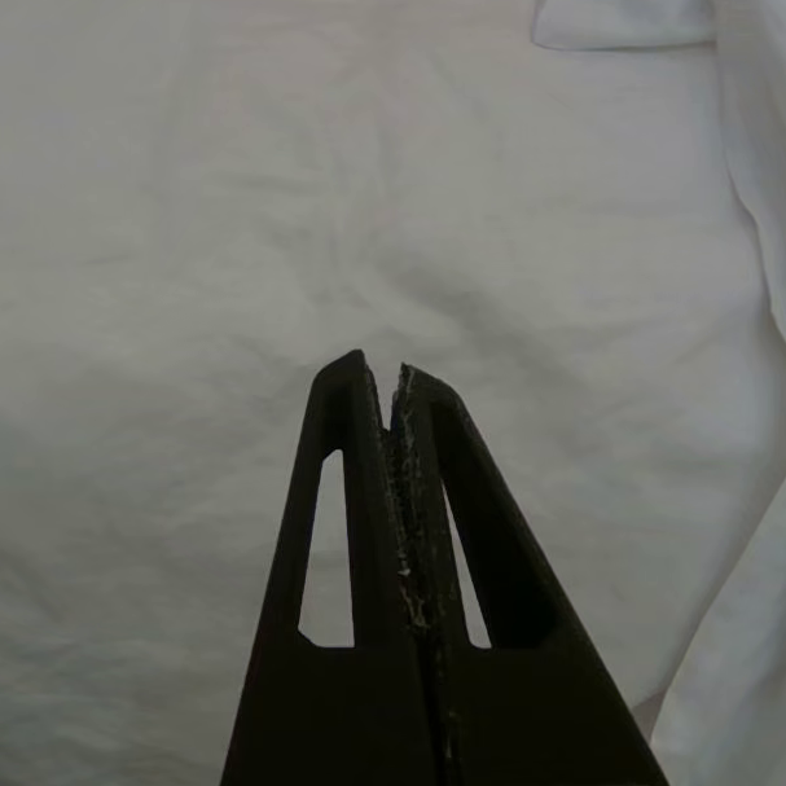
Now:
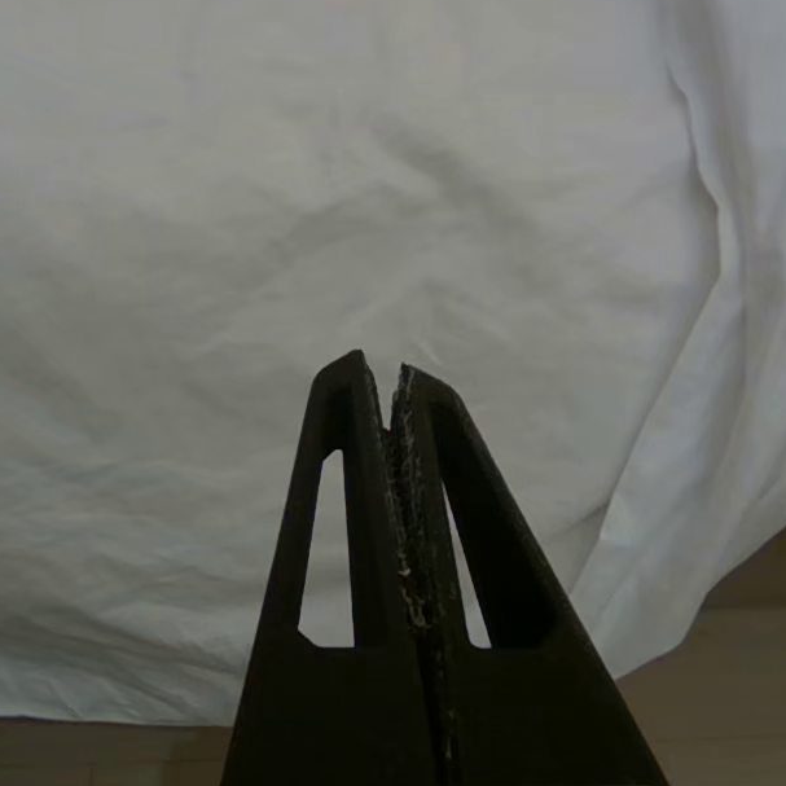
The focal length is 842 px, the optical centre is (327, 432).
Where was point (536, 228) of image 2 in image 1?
[578, 383]
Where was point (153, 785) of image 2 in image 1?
out of view
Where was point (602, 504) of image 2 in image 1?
[652, 698]
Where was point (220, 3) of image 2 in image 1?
[198, 102]
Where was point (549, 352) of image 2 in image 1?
[592, 527]
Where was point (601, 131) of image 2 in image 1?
[656, 264]
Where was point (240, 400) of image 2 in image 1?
[223, 577]
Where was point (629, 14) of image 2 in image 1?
[685, 116]
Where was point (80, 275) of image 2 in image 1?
[30, 439]
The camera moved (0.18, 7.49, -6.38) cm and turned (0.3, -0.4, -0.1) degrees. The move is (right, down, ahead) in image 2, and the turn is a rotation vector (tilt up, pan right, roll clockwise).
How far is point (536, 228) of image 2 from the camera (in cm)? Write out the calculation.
Same point in image 1: (578, 383)
Lens distortion: small
Corrected for the turn = (578, 383) rotated by (-0.3, 0.4, 0.1) degrees = (584, 388)
Parallax in y = 388 − 228 = 160 px
Pixels from centre = 388 − 432 = -44 px
Depth = (focal length × move down − pixels from centre × move ahead) ÷ parallax = (842 × 7.49 − (-44) × (-6.38)) ÷ 160 = (6306.58 − 280.72) ÷ 160 = 6025.86 ÷ 160 = 37.7 cm
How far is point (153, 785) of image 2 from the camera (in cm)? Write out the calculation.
Same point in image 1: out of view, so can't triangulate
Depth ≈ 75.7 cm
